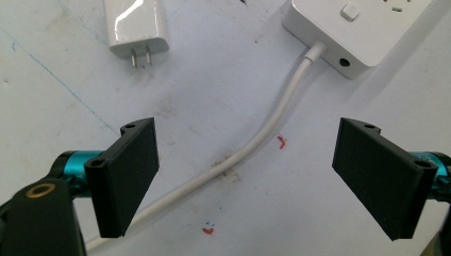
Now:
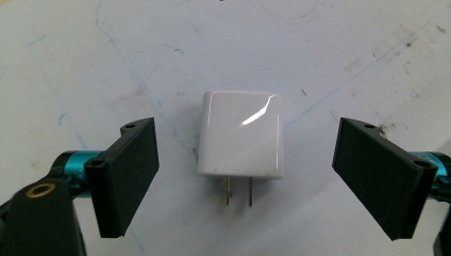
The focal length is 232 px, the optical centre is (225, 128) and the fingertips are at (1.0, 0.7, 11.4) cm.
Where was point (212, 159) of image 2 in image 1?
[113, 36]
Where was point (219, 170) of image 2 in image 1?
[119, 41]
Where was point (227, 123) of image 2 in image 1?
[119, 11]
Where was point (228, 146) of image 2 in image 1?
[122, 26]
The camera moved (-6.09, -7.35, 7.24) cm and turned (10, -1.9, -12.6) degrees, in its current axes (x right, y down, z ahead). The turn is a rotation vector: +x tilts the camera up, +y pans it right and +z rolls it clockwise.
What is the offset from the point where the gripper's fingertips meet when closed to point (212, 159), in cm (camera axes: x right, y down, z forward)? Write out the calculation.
Same point in image 1: (113, 36)
Lens distortion: small
Without the rotation = (113, 36) rotated by (-10, 1.9, 12.6) degrees = (145, 61)
Disparity in y = 61 - 159 = -98 px
Pixels from centre = 61 - 128 = -67 px
Depth = (focal length × move down - pixels from centre × move ahead) / disparity = (232 × (-7.35) - (-67) × 7.24) / (-98) = (-1705.2 - (-485.08)) / (-98) = -1220.12 / (-98) = 12.5 cm
Right of the camera = (x - centre x) × depth / focal length = (212 - 225) × 12.5 / 232 = -0.7 cm
Down from the camera = (y - centre y) × depth / focal length = (159 - 128) × 12.5 / 232 = 1.7 cm
Offset = (right, down, depth) - fingertips = (-0.7, 1.7, 12.5) - (1.0, 0.7, 11.4) = (-1.7, 1.0, 1.1) cm
Between the fingers? maybe
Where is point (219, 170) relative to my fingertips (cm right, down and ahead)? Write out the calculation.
Same point in image 1: (119, 41)
Lens distortion: small
Without the rotation = (119, 41) rotated by (-10, 1.9, 12.6) degrees = (149, 67)
Disparity in y = 67 - 170 = -103 px
Pixels from centre = 67 - 128 = -61 px
Depth = (focal length × move down - pixels from centre × move ahead) / disparity = (232 × (-7.35) - (-61) × 7.24) / (-103) = (-1705.2 - (-441.64)) / (-103) = -1263.56 / (-103) = 12.3 cm
Right of the camera = (x - centre x) × depth / focal length = (219 - 225) × 12.3 / 232 = -0.3 cm
Down from the camera = (y - centre y) × depth / focal length = (170 - 128) × 12.3 / 232 = 2.2 cm
Offset = (right, down, depth) - fingertips = (-0.3, 2.2, 12.3) - (1.0, 0.7, 11.4) = (-1.3, 1.5, 0.9) cm
Between the fingers? maybe
